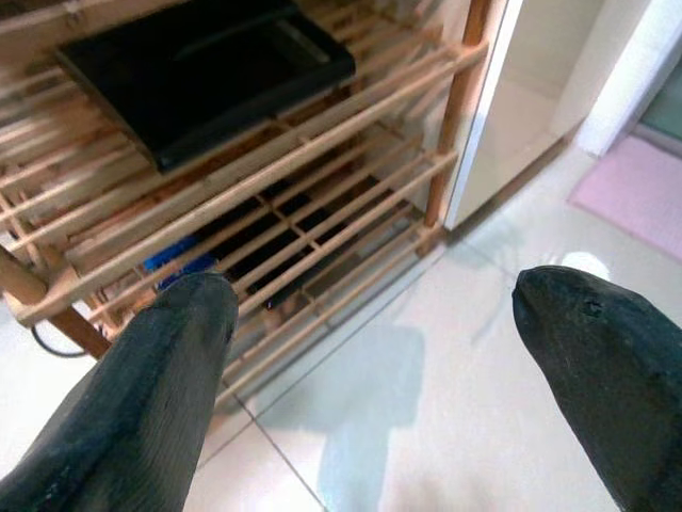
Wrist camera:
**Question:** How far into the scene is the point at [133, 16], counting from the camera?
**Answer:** about 253 mm

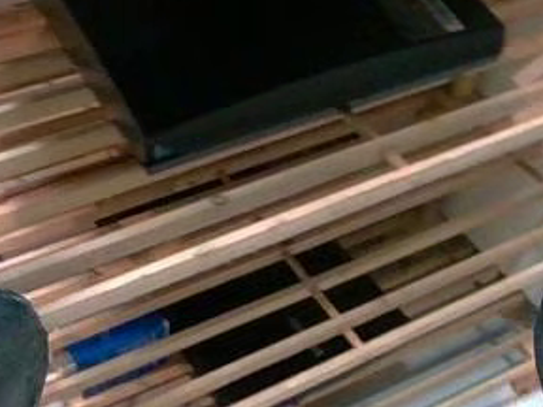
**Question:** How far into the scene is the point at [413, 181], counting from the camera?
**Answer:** about 457 mm

